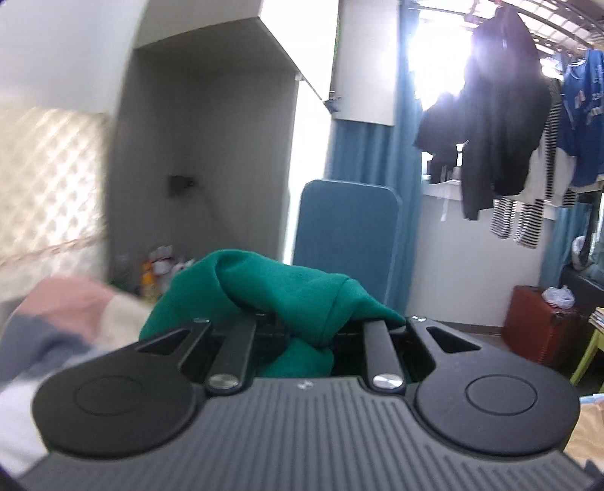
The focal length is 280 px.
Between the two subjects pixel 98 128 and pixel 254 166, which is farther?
pixel 254 166

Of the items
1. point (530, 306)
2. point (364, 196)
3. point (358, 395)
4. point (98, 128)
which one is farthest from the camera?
point (530, 306)

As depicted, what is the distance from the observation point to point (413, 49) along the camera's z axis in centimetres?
167.1

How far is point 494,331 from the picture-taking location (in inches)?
74.33

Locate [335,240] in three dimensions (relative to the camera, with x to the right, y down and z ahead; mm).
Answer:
(106, 2, 1057)

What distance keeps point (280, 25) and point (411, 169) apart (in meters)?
1.309

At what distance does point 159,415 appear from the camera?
4.4 centimetres

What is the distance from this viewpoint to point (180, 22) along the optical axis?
26.69 inches

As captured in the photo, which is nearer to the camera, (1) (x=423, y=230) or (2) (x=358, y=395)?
(2) (x=358, y=395)

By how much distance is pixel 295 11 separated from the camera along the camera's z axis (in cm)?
83.7

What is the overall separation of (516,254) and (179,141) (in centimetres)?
240.1

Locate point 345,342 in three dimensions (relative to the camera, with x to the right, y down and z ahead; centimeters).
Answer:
(1.3, 3.4, 8.9)

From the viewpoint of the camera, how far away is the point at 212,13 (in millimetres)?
652

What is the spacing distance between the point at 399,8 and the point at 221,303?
2633 millimetres

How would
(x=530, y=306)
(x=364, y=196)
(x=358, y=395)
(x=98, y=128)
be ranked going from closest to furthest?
(x=358, y=395), (x=98, y=128), (x=364, y=196), (x=530, y=306)

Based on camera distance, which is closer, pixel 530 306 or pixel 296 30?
pixel 296 30

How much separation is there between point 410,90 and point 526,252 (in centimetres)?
156.9

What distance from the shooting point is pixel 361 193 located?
1.013 metres

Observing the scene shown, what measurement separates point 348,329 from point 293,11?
1178mm

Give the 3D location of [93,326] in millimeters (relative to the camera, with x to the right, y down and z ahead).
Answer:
(-313, 126, 307)

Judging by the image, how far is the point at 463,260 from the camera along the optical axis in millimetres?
1862

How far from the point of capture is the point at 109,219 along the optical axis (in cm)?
81.3

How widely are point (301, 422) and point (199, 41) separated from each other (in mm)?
1075
